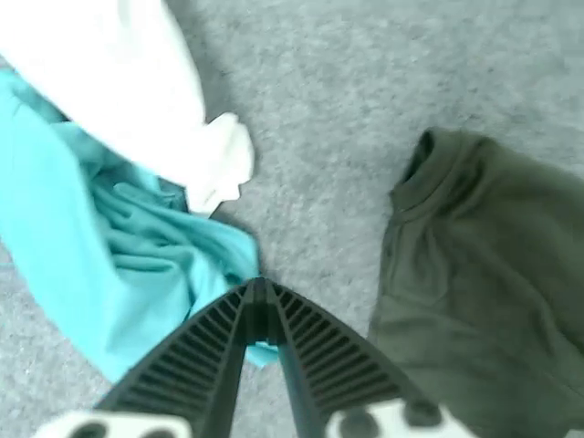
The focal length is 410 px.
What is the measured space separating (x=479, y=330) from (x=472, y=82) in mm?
167

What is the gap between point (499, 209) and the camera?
27.4cm

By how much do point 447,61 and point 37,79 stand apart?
271mm

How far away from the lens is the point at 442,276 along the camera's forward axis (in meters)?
0.276

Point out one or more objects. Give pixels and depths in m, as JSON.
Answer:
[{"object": "turquoise shirt", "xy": [82, 246], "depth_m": 0.225}, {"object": "white shirt", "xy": [138, 100], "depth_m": 0.248}]

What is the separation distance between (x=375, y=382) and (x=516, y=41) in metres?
0.285

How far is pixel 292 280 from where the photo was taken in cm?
28.3

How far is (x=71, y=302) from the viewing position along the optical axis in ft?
0.764

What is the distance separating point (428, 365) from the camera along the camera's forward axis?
0.273 metres

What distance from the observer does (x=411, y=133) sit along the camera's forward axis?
284mm

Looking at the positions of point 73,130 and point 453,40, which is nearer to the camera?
point 73,130

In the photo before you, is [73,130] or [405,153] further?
[405,153]

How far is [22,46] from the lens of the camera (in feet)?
0.865

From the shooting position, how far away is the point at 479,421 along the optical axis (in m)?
0.269

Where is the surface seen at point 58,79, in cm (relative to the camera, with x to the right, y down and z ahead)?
(-14.3, -8.7, 25.5)

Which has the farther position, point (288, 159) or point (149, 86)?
point (288, 159)

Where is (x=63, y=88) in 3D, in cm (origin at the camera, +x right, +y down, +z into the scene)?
(-14.0, -8.1, 25.4)

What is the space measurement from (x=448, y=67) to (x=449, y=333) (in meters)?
0.181
